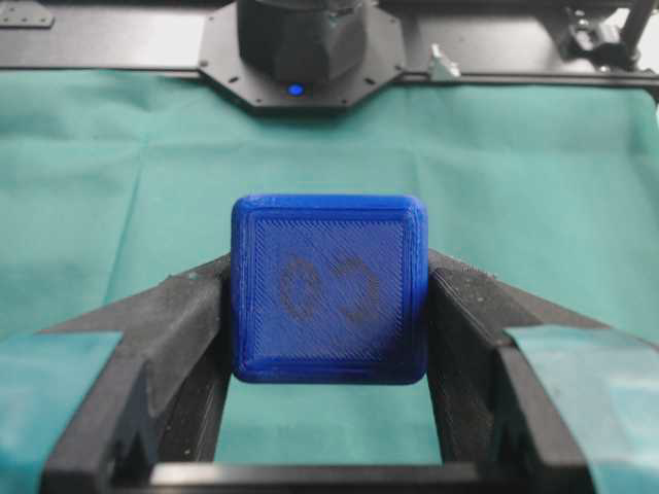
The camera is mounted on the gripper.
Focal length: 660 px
Prompt: What's the z-distance of the cube from the camera? Write "unknown" for anything that's not in the picture.
Response: 0.140 m

Prompt: Could you estimate how far the point at column 486, row 154 is from the camera?
Response: 0.562 m

Prompt: Along the viewing direction, how far away is the point at column 456, row 234?
Response: 0.506 m

